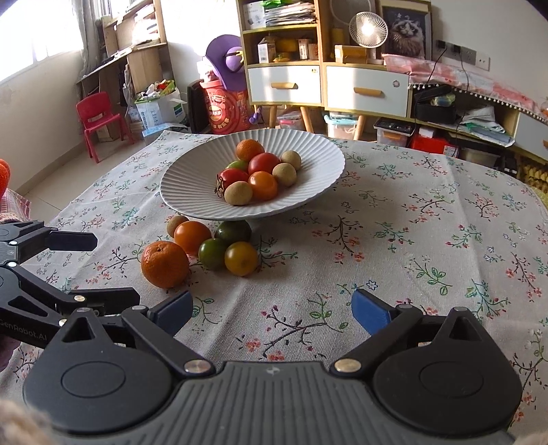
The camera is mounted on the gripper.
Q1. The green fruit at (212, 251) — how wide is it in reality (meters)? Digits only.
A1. 0.022

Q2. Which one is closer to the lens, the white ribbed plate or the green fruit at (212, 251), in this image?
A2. green fruit

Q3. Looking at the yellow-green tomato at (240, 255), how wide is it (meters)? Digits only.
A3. 0.027

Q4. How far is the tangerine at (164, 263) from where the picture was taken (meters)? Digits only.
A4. 0.191

